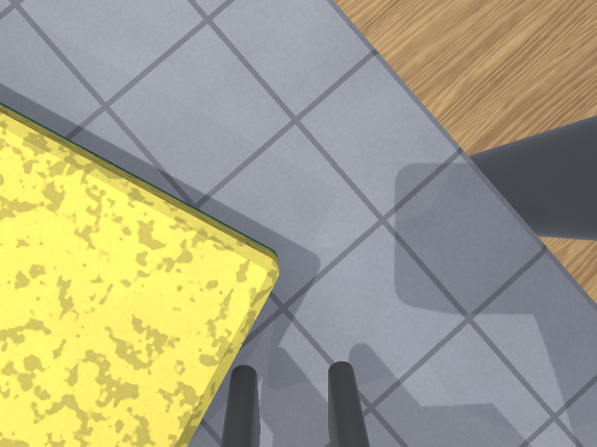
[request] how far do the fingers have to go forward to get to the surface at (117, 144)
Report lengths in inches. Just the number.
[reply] 1.2
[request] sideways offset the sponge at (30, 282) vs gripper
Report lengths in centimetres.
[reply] 4.4 left
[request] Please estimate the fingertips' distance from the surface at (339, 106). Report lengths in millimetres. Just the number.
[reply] 64
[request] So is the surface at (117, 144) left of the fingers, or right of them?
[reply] left
